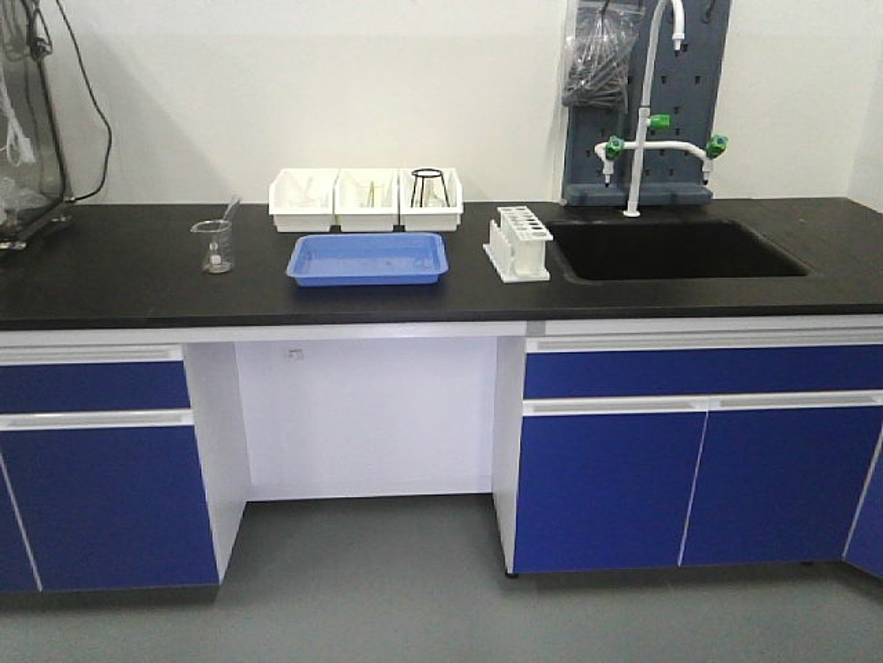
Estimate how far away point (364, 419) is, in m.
1.80
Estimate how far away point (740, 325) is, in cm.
137.0
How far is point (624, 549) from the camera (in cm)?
158.8
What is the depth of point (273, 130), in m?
1.85
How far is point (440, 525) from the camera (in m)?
1.86
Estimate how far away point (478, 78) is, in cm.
180.7
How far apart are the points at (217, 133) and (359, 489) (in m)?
1.06
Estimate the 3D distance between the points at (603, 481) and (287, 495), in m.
0.89
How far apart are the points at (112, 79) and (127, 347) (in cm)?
86.2
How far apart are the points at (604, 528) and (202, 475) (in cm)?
91.0
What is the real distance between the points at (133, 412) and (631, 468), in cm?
106.1
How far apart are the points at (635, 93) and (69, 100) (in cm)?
149.1
